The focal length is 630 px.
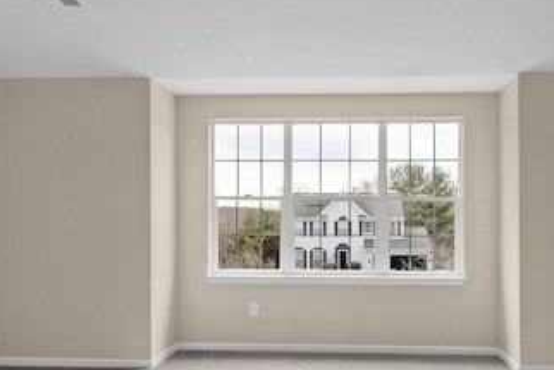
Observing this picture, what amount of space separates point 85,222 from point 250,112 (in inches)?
71.0

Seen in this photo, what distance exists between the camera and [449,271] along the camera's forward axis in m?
5.82

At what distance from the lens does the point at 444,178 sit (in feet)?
19.4

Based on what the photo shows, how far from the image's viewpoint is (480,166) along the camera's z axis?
18.8 ft

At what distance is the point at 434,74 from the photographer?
514 centimetres

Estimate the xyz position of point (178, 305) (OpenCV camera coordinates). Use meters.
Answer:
(-0.93, 1.15, 5.99)

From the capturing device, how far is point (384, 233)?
5945mm

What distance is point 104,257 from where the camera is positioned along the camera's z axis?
17.6 feet

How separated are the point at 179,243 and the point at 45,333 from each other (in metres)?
1.40

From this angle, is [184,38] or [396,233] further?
[396,233]

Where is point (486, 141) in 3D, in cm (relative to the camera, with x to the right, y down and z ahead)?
(192, -39, 573)

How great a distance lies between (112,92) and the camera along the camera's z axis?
5.48m

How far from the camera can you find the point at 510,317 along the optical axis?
204 inches

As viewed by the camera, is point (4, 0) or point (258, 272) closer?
point (4, 0)

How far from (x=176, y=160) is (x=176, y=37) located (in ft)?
5.40

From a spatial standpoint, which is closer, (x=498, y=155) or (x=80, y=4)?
(x=80, y=4)

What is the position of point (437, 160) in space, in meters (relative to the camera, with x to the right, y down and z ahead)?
(1.53, -0.22, 5.93)

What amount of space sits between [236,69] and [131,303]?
2.11 metres

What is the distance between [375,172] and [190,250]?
1.91 metres

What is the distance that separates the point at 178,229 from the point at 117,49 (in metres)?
1.82

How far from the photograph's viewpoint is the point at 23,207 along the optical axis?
18.1 ft
